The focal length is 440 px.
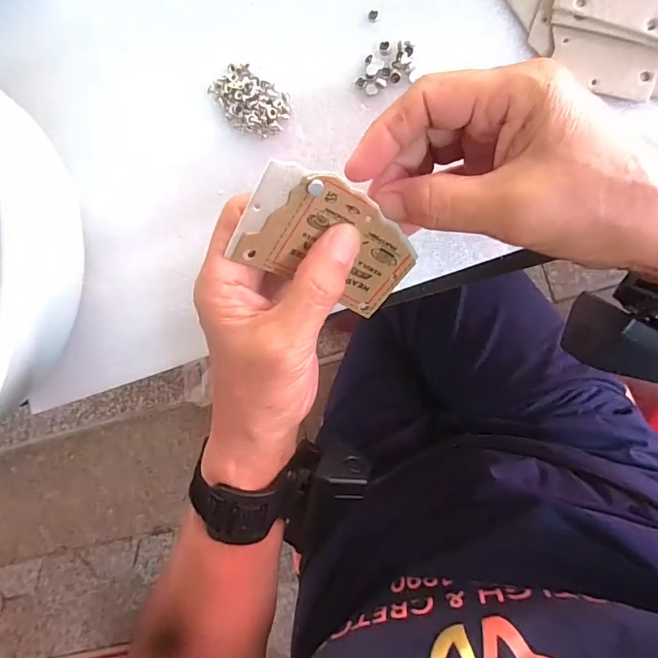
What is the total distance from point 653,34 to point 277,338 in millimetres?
244

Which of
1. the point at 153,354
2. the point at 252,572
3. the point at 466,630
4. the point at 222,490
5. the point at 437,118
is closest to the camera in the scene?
the point at 437,118

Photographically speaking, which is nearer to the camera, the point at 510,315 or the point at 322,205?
the point at 322,205

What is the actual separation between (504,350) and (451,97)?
291mm

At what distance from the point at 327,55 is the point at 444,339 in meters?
0.268

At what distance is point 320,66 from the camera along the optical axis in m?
0.260

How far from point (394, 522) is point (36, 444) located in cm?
123.3

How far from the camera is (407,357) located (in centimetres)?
45.7

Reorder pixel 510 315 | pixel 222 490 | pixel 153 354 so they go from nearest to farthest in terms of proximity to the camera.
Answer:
pixel 222 490 < pixel 153 354 < pixel 510 315

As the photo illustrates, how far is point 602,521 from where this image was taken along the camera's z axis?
0.295 m

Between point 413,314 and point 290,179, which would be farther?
point 413,314

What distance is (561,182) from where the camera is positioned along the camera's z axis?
6.12 inches

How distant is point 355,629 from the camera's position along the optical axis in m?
0.238

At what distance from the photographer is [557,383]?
0.398 meters

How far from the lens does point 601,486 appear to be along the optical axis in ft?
1.115

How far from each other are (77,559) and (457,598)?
131.2 centimetres

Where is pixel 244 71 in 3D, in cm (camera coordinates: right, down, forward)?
(-5.2, -16.1, 26.5)

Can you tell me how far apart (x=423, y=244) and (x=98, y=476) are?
3.929 ft

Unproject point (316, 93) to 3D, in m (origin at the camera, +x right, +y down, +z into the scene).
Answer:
(-0.008, -0.144, 0.261)

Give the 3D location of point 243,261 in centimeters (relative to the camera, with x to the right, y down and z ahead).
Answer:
(-4.0, -3.3, 20.7)

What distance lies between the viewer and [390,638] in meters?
0.223

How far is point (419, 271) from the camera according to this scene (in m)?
0.258

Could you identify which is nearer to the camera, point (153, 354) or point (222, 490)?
point (222, 490)
